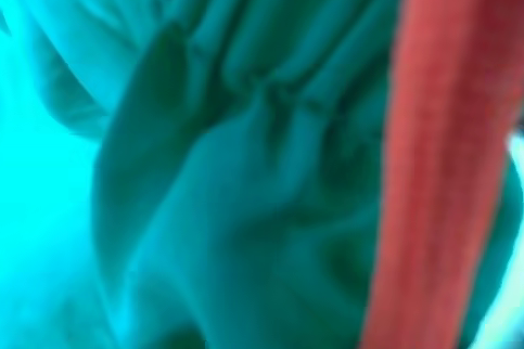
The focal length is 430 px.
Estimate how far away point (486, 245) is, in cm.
13.0
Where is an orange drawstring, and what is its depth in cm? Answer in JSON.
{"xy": [435, 127], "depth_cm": 12.1}
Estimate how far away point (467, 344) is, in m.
0.132
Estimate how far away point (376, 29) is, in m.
0.118
